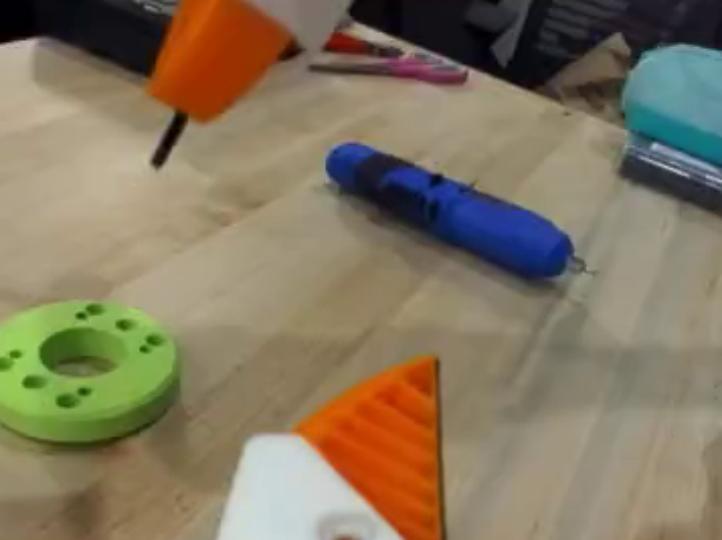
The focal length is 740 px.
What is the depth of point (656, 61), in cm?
77.1
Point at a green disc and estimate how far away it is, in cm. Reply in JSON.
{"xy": [75, 365], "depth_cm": 37.6}
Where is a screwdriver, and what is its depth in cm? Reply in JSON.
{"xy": [468, 217], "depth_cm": 54.7}
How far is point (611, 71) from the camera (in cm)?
142.2
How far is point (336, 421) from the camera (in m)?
0.14
